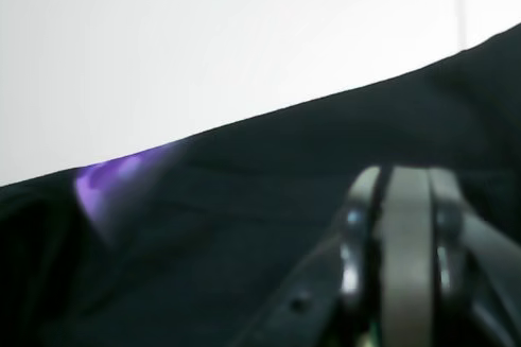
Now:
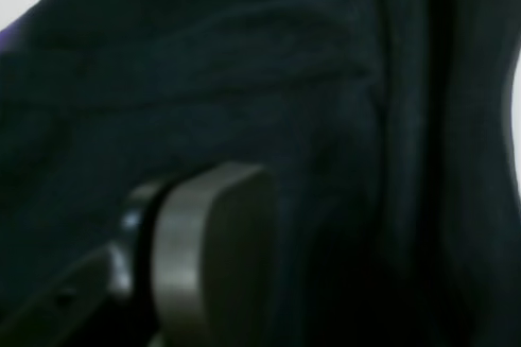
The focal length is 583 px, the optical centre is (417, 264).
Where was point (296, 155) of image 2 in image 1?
hidden
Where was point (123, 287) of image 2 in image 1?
on the gripper
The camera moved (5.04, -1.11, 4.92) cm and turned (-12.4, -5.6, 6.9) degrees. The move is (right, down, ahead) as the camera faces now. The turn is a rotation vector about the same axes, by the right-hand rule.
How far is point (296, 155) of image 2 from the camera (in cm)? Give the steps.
Same point in image 1: hidden, so can't triangulate
Depth by eye ≈ 13.6 cm
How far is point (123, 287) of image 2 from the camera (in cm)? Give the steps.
Same point in image 1: it moves with the camera, so can't triangulate
Depth by eye ≈ 7.9 cm
